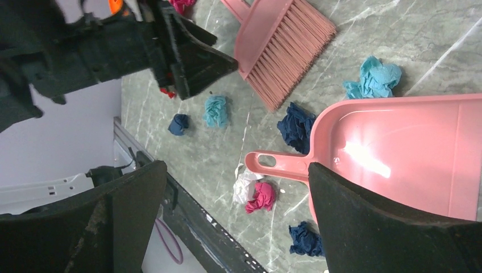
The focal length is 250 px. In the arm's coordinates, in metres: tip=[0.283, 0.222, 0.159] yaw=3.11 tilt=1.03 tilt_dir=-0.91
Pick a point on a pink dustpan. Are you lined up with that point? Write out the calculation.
Pink dustpan: at (399, 143)
Spot straight below the gripper: (346, 138)
Offset right in the picture ≈ 0.047 m
Offset up in the picture ≈ 0.001 m
Picture right, in the arm's axes = (cos(yaw), sin(yaw)) = (cos(3.11), sin(3.11)) = (-1.000, 0.032)
Picture up, in the arm's axes = (-sin(yaw), cos(yaw)) = (-0.032, -1.000)
Move = offset right × picture right + offset up × picture up = 0.047 × (-1.000, 0.032) + 0.001 × (-0.032, -1.000) = (-0.047, 0.001) m
New position = tip + move = (0.283, 0.222) + (-0.047, 0.001) = (0.236, 0.223) m
Distance to move = √((-0.047)² + 0.001²) = 0.047 m
Lined up (within 0.02 m)? 0.047 ≥ 0.02, so no
